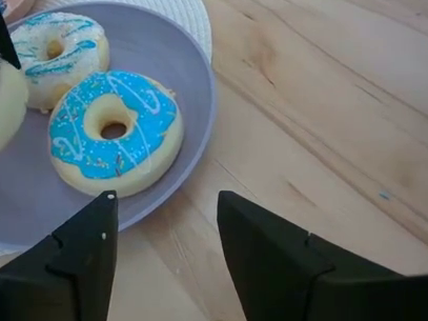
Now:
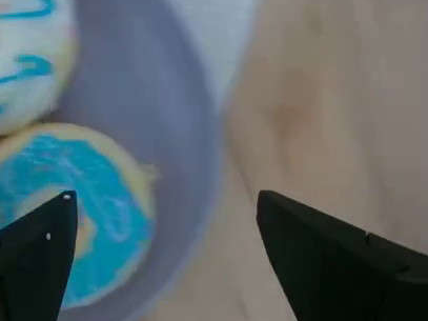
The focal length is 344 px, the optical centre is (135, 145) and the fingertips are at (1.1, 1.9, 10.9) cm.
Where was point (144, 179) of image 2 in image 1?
[165, 88]
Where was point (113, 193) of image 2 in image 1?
[144, 87]
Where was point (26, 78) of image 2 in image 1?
[82, 50]
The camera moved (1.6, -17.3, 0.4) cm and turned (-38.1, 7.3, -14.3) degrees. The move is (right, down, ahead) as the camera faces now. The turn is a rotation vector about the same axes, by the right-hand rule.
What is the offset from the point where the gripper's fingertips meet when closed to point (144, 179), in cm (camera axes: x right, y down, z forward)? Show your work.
Same point in image 1: (165, 88)
Lens distortion: small
Corrected for the turn = (165, 88) rotated by (38.1, -7.3, 14.3) degrees = (180, -216)
Shift in y = -216 - 179 = -395 px
Pixels from centre = -216 - 145 = -361 px
Depth = (focal length * move down - pixels from centre * move ahead) / shift = (344 * (-17.3) - (-361) * 0.4) / (-395) = (-5951.2 - (-144.4)) / (-395) = -5806.8 / (-395) = 14.7 cm
Right of the camera = (x - centre x) * depth / focal length = (144 - 135) * 14.7 / 344 = 0.4 cm
Down from the camera = (y - centre y) * depth / focal length = (179 - 145) * 14.7 / 344 = 1.5 cm
Offset = (right, down, depth) - fingertips = (0.4, 1.5, 14.7) - (1.1, 1.9, 10.9) = (-0.7, -0.4, 3.8) cm
If I closed now, would that point be between the fingertips? no
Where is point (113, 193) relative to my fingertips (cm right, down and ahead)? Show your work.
Same point in image 1: (144, 87)
Lens distortion: small
Corrected for the turn = (144, 87) rotated by (38.1, -7.3, 14.3) degrees = (152, -230)
Shift in y = -230 - 193 = -423 px
Pixels from centre = -230 - 145 = -375 px
Depth = (focal length * move down - pixels from centre * move ahead) / shift = (344 * (-17.3) - (-375) * 0.4) / (-423) = (-5951.2 - (-150)) / (-423) = -5801.2 / (-423) = 13.7 cm
Right of the camera = (x - centre x) * depth / focal length = (113 - 135) * 13.7 / 344 = -0.9 cm
Down from the camera = (y - centre y) * depth / focal length = (193 - 145) * 13.7 / 344 = 1.9 cm
Offset = (right, down, depth) - fingertips = (-0.9, 1.9, 13.7) - (1.1, 1.9, 10.9) = (-2.0, 0.0, 2.8) cm
If I closed now, would that point be between the fingertips? no
